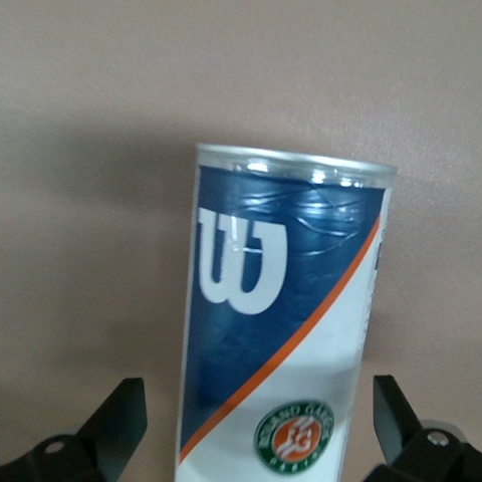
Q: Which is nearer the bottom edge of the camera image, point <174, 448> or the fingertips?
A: point <174, 448>
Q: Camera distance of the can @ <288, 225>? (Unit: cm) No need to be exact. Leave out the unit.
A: 11
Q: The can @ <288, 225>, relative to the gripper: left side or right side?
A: right
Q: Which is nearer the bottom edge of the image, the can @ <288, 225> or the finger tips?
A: the finger tips
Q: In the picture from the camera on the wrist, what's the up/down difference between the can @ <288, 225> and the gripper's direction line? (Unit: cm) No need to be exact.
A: 7 up
